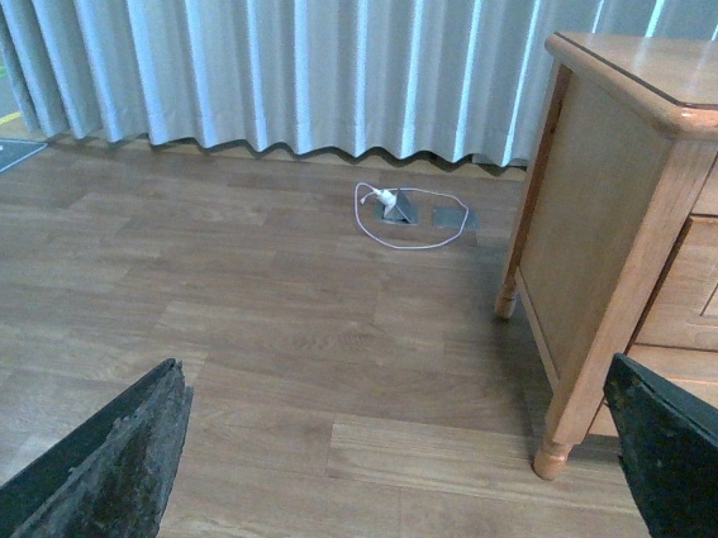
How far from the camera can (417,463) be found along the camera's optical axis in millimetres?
725

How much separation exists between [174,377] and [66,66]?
6.157ft

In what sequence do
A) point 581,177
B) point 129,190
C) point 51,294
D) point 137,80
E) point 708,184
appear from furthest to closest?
point 137,80 → point 129,190 → point 51,294 → point 581,177 → point 708,184

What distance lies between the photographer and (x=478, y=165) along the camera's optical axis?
5.789ft

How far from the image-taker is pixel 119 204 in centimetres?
136.2

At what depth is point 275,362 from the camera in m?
0.89

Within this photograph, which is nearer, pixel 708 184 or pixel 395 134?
pixel 708 184

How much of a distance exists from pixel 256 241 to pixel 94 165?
0.74 m

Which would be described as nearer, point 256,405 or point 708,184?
point 708,184

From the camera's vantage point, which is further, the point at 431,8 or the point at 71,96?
the point at 71,96

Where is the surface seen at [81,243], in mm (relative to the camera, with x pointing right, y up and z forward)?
(-662, 61, 1180)

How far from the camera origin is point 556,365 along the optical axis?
2.275 ft

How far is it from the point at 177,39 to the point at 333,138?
56.5cm

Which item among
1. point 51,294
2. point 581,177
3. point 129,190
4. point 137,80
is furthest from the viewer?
point 137,80

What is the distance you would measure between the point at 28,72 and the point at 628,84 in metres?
1.79

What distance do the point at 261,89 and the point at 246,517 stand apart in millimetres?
1319

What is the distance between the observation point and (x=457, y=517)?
656 mm

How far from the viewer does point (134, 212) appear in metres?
1.33

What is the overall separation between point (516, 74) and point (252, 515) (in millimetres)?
1383

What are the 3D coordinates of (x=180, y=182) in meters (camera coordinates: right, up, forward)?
(-0.537, 0.259, 1.505)

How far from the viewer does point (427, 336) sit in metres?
0.98

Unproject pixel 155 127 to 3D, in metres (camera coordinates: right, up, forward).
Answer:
(-0.677, 0.471, 1.658)

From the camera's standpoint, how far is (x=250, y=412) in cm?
79.2
